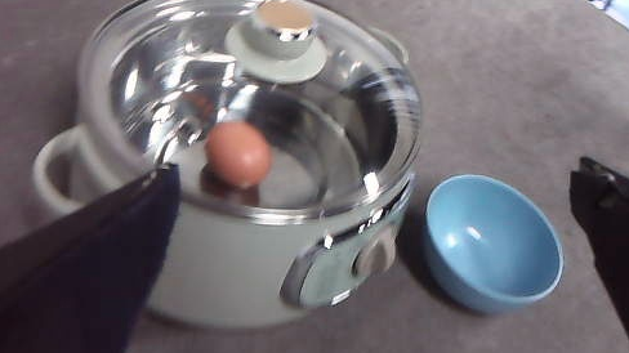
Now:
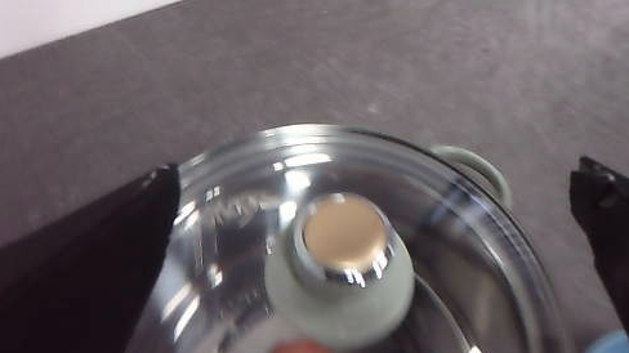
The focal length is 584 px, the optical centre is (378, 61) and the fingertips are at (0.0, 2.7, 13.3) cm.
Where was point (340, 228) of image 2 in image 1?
[284, 13]
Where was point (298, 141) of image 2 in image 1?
out of view
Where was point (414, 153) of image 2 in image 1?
[345, 20]
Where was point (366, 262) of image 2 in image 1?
[295, 31]
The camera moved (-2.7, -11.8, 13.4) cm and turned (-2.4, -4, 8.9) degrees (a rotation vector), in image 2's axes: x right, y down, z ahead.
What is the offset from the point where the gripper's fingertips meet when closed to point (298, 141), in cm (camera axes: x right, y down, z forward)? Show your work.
Same point in image 1: out of view, so can't triangulate
Depth by eye ≈ 39.5 cm
Right of the camera = (x - centre x) * depth / focal length = (298 - 378) * 39.5 / 584 = -5.4 cm
Down from the camera = (y - centre y) * depth / focal length = (141 - 61) * 39.5 / 584 = 5.4 cm
Offset = (right, down, depth) - fingertips = (-5.4, 5.4, 39.5) - (0.0, 2.7, 13.3) = (-5.4, 2.7, 26.2) cm
Between the fingers? no
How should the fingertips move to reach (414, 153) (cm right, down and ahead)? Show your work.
Same point in image 1: (345, 20)
Lens distortion: small
With the camera's turn undone = (345, 20) rotated by (2.4, 4, -8.9) degrees = (378, -2)
Disparity in y = -2 - 153 = -155 px
Pixels from centre = -2 - 61 = -63 px
Depth = (focal length * move down - pixels from centre * move ahead) / disparity = (584 * (-11.8) - (-63) * 13.4) / (-155) = (-6891.2 - (-844.2)) / (-155) = -6047 / (-155) = 39.0 cm
Right of the camera = (x - centre x) * depth / focal length = (414 - 378) * 39.0 / 584 = 2.4 cm
Down from the camera = (y - centre y) * depth / focal length = (153 - 61) * 39.0 / 584 = 6.1 cm
Offset = (right, down, depth) - fingertips = (2.4, 6.1, 39.0) - (0.0, 2.7, 13.3) = (2.4, 3.4, 25.7) cm
Between the fingers? no
